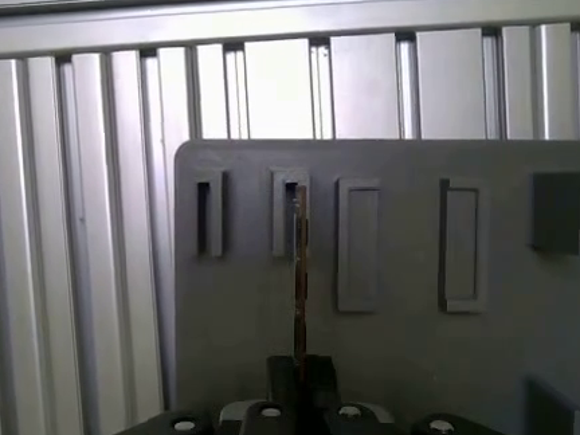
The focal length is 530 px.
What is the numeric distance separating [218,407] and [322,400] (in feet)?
0.43

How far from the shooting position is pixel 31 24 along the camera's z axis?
0.24 m

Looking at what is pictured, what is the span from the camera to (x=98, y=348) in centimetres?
24.7

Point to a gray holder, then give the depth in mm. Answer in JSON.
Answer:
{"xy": [403, 356], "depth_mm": 244}

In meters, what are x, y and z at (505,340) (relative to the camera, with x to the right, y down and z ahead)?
(0.097, 0.056, 0.246)

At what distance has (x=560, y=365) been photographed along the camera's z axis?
248 mm

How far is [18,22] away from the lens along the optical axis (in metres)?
0.24

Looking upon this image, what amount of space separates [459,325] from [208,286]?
115 millimetres

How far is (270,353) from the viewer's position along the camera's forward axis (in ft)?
0.79

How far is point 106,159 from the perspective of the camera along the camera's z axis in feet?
0.79

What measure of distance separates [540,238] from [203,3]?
0.605 feet

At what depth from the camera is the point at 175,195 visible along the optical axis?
23.6 centimetres

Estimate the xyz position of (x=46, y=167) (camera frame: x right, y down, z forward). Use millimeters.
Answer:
(-114, -24, 241)

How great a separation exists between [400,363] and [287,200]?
91mm

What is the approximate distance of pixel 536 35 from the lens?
0.814 ft
